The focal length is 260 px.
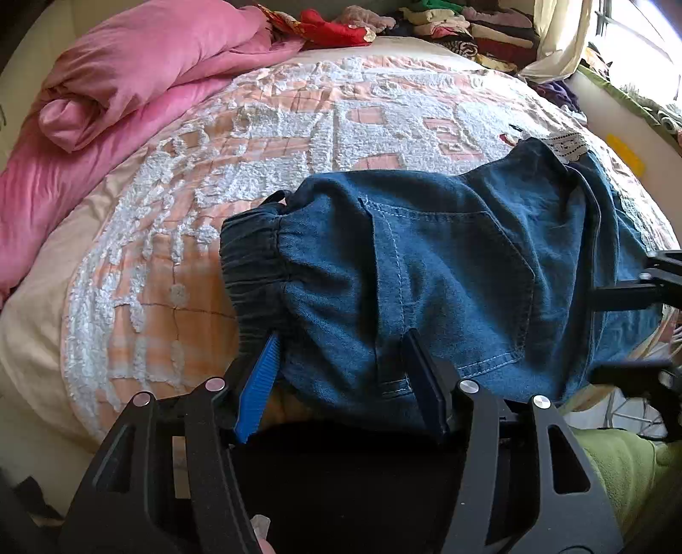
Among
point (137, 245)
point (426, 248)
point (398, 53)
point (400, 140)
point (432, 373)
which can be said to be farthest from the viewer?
point (398, 53)

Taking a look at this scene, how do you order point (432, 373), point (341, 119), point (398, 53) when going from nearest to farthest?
point (432, 373) → point (341, 119) → point (398, 53)

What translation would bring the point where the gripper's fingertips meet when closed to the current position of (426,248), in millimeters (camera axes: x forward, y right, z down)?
(9, 48, -48)

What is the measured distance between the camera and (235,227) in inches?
4.77

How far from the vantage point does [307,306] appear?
0.354 feet

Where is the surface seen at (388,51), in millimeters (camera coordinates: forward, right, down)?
(699, 176, -809)

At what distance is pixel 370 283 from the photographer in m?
0.12

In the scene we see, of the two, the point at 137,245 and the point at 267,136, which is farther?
the point at 267,136

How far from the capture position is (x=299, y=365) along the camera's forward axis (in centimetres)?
10.8

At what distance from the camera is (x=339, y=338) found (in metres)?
0.11

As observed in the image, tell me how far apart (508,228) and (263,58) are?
2.490 ft

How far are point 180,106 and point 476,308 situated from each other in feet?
2.00

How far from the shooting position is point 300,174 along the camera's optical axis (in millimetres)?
216

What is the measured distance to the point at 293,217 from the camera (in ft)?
0.39

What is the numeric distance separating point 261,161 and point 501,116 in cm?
38.0

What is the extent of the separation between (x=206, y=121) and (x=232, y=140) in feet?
0.20

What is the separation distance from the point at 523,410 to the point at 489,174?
0.17 m

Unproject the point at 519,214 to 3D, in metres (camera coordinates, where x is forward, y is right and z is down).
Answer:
(0.150, 0.125, -0.040)

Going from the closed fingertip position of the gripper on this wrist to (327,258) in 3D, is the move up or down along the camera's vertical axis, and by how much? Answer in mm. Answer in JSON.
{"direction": "up", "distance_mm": 41}

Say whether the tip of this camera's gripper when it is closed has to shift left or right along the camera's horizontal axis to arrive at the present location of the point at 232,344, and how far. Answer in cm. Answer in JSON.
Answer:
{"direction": "left", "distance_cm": 6.6}

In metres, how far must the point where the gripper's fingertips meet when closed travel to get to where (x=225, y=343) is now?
0.07

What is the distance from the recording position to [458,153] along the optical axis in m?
0.23

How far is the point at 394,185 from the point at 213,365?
159 millimetres

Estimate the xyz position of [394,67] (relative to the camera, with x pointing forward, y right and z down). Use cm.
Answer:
(46.4, 12.3, -47.2)

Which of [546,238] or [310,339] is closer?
[310,339]

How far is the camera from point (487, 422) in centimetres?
5.3
